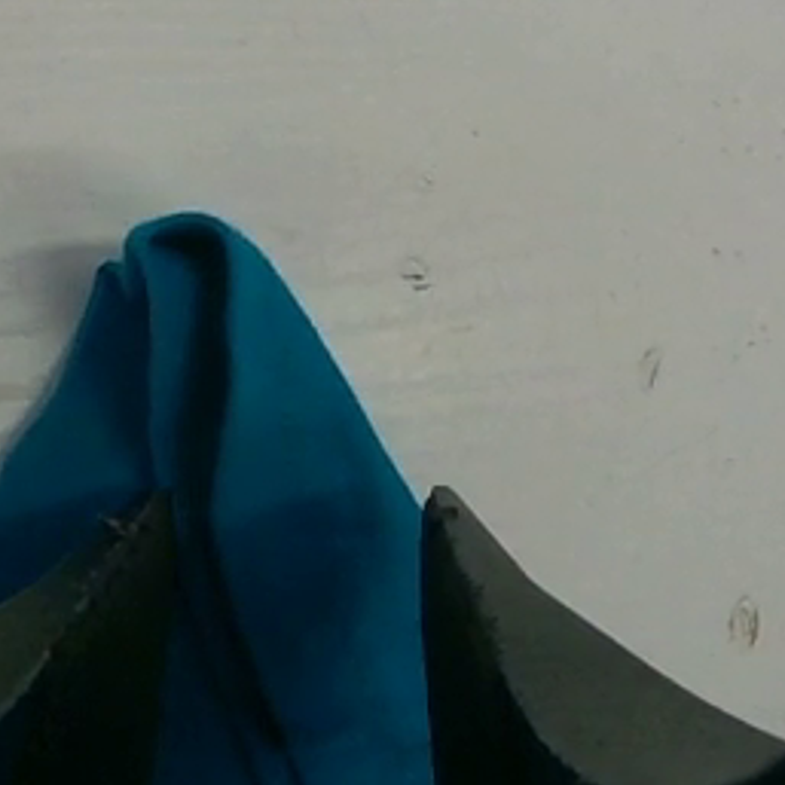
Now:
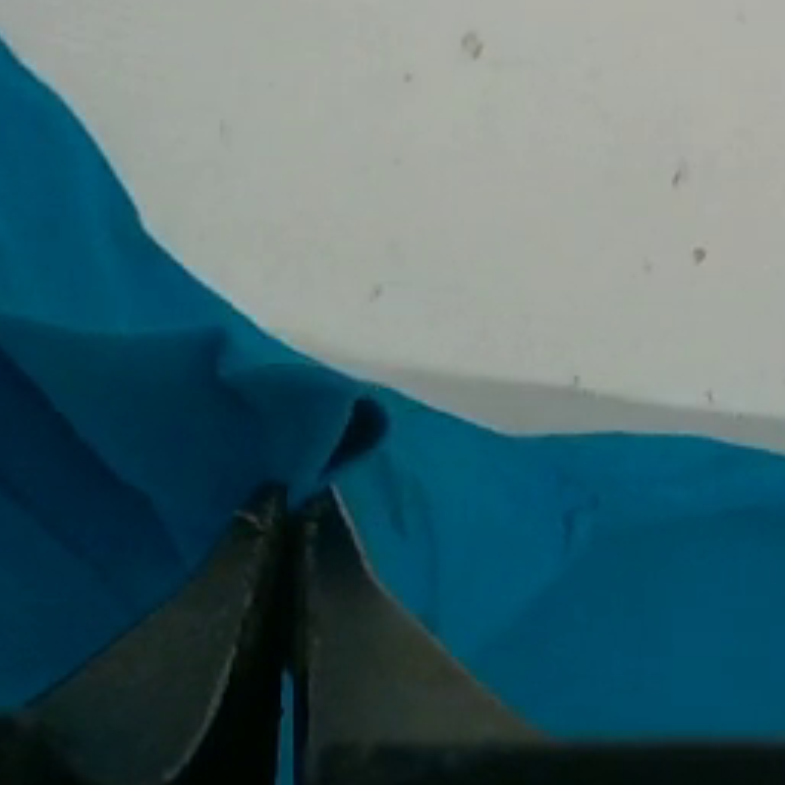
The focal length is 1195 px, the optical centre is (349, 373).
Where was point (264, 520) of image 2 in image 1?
on the gripper
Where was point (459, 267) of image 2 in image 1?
out of view
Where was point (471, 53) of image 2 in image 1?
[747, 642]
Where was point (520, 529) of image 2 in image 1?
out of view
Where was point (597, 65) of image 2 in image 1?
out of view
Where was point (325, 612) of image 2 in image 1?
on the gripper
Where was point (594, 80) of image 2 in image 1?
out of view
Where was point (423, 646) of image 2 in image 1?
on the gripper
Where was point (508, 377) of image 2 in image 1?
out of view
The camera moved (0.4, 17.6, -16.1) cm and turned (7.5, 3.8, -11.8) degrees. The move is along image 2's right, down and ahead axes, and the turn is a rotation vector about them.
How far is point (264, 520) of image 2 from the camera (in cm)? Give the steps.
Match in image 1: it moves with the camera, so can't triangulate
Depth by eye: about 13.6 cm
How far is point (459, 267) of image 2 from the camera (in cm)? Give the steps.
Match in image 1: out of view, so can't triangulate
Depth by eye: about 34.6 cm
